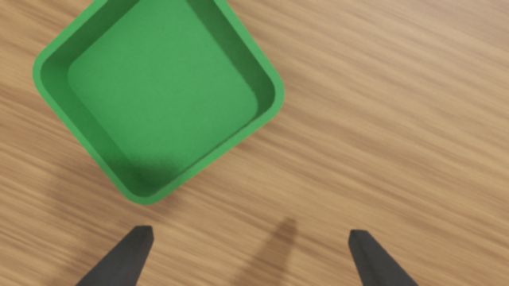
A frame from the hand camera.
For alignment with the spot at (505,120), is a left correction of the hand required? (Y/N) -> N
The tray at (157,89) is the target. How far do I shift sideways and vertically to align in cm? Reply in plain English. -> The gripper is lined up with the tray once it moves 4.8 centimeters to the left and 4.0 centimeters up.
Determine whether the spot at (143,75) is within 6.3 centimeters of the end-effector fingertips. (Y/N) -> N
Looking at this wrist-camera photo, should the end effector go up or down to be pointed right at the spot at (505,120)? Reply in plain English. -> In my own camera frame, to point at the spot at (505,120) I have to go up.
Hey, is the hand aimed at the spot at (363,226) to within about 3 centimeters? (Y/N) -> N
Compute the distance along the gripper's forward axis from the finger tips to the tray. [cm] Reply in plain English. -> The remaining forward travel before the fingers are even with the tray is 6.0 centimeters.
